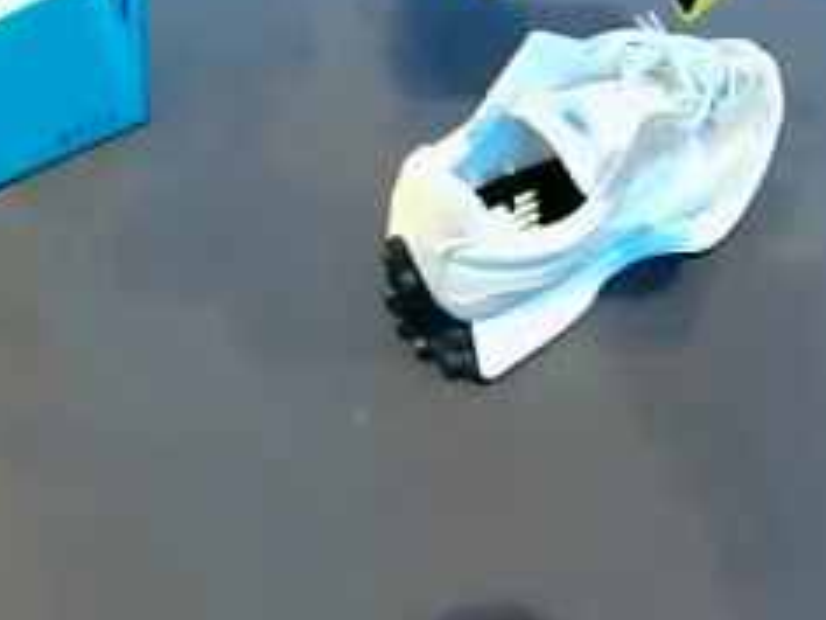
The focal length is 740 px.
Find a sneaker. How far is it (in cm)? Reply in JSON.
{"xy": [575, 169], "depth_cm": 34.0}
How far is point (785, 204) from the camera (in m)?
0.440
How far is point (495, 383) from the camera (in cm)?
39.2
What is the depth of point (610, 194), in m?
0.349
